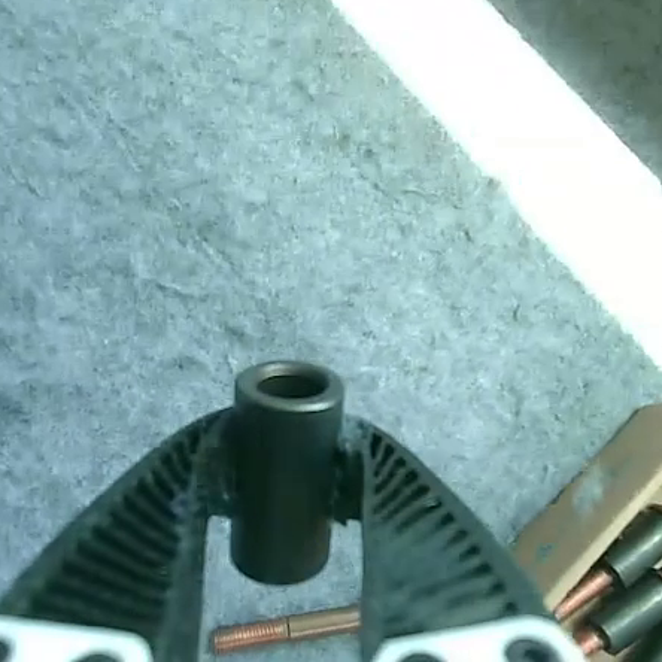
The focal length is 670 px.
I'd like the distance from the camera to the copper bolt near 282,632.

26.1 cm.

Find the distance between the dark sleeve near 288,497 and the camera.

11.4 cm.

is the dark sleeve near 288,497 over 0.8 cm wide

Yes.

